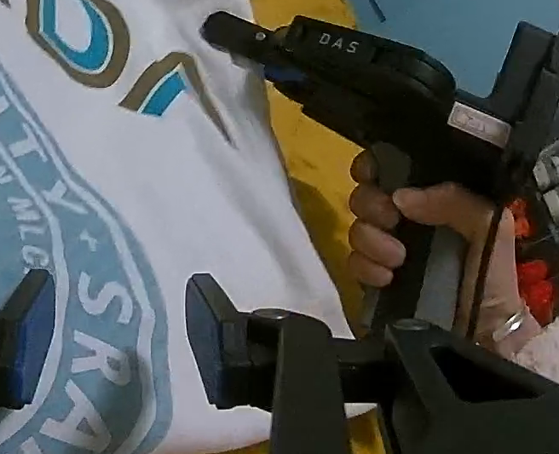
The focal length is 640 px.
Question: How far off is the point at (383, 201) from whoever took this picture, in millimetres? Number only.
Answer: 353

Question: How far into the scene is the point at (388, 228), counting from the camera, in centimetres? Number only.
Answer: 35.6

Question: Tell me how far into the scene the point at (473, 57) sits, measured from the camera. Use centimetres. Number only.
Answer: 180.3

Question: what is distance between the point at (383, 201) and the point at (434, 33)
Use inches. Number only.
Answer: 65.9

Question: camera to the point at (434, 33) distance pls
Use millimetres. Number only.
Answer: 1869

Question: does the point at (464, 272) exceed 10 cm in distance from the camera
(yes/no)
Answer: yes

